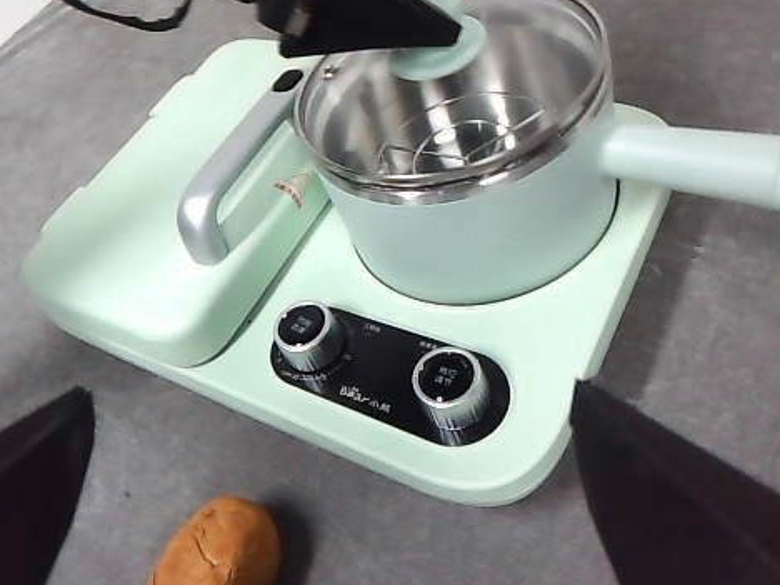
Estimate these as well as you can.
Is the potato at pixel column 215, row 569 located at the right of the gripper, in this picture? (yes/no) no
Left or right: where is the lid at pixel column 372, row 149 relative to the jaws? To bring the tool in line with the lid at pixel column 372, row 149, nudge it right.
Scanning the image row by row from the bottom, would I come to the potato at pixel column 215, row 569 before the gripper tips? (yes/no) Yes.
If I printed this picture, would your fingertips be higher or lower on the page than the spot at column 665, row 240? The fingertips are lower in the picture.
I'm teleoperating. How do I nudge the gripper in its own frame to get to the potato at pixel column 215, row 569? In the end effector's own frame, reaching the potato at pixel column 215, row 569 takes a move of 5.5 cm to the left, 20.2 cm down and 16.6 cm forward.
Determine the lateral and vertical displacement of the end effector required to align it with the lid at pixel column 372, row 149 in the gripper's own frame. The in-plane displacement from the gripper axis to the lid at pixel column 372, row 149 amounts to 2.1 cm to the right and 3.2 cm down.
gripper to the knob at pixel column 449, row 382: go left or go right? To grasp the knob at pixel column 449, row 382, the jaws have to slide right.
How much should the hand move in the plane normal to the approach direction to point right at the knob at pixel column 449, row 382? The in-plane displacement from the gripper axis to the knob at pixel column 449, row 382 amounts to 5.3 cm to the right and 11.9 cm down.
